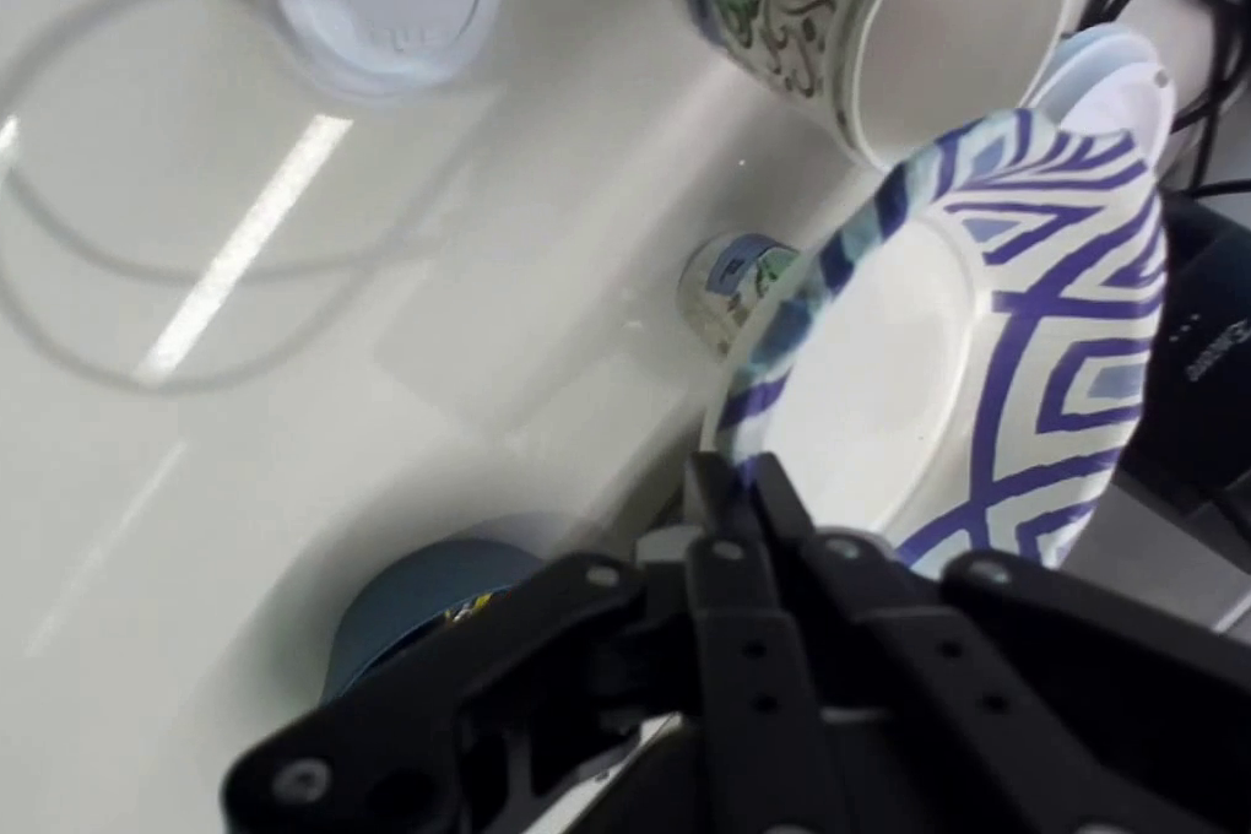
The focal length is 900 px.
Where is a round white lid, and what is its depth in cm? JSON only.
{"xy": [388, 10], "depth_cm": 30.1}
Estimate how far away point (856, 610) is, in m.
0.109
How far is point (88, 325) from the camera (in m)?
0.332
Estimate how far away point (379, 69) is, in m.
0.309
